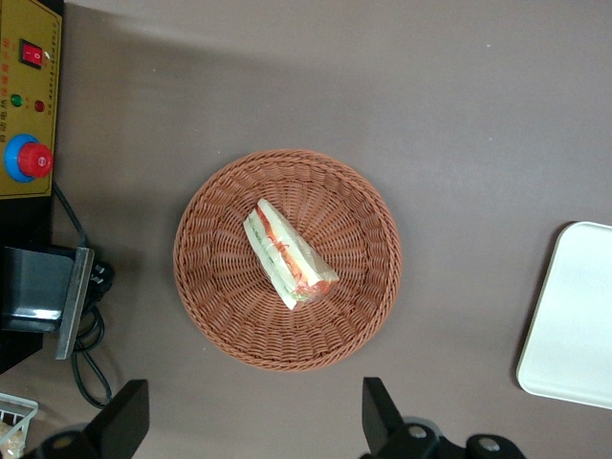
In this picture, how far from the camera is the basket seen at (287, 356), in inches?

20.1 inches

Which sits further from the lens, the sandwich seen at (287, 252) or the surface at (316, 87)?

the surface at (316, 87)

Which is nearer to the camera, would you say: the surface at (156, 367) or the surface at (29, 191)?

the surface at (29, 191)

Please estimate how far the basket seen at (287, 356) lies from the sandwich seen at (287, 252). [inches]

6.5 inches

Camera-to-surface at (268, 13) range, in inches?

19.1 inches

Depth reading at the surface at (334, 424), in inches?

22.5 inches

